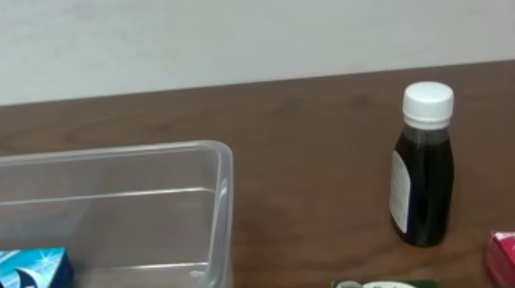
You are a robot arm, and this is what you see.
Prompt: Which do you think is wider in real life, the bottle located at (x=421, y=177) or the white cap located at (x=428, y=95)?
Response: the bottle

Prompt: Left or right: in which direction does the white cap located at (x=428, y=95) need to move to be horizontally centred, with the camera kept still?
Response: left

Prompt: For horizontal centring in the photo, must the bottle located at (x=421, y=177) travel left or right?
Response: left

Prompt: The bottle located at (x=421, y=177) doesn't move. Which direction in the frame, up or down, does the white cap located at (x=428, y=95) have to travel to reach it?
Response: down

